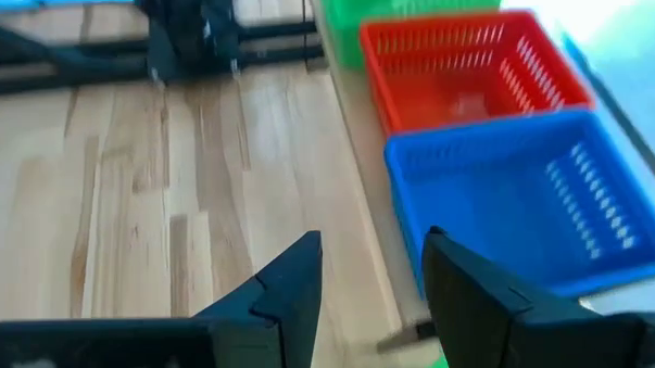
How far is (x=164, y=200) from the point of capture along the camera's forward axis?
0.436m

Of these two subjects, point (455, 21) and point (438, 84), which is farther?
point (438, 84)

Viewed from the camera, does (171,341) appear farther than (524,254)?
No

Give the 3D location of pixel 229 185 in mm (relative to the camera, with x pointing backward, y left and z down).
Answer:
(-449, 122, 1)

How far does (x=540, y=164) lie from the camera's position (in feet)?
0.911

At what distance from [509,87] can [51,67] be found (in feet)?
2.001

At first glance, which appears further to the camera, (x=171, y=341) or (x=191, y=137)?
(x=191, y=137)

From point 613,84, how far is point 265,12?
1993 millimetres

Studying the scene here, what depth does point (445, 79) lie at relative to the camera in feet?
1.143

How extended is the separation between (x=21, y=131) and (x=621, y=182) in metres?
0.653

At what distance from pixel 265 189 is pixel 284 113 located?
122 millimetres

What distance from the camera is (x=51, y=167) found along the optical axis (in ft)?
1.490

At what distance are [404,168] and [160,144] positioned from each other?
35.5cm

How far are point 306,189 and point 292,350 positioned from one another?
15.08 inches

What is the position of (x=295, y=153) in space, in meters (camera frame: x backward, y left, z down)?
(-0.474, 0.041, -0.041)

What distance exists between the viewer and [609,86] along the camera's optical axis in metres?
1.753

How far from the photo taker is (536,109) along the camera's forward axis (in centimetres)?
29.7

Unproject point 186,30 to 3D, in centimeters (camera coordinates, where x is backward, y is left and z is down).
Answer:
(-46.6, 18.4, -20.0)

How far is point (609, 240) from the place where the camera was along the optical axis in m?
0.232

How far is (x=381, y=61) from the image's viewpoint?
327 mm

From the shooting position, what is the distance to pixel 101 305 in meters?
0.378

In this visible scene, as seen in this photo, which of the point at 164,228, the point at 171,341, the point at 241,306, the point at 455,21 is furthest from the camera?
the point at 164,228

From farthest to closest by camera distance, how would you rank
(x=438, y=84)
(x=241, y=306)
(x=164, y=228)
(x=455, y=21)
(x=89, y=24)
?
(x=89, y=24) > (x=164, y=228) > (x=438, y=84) > (x=455, y=21) > (x=241, y=306)
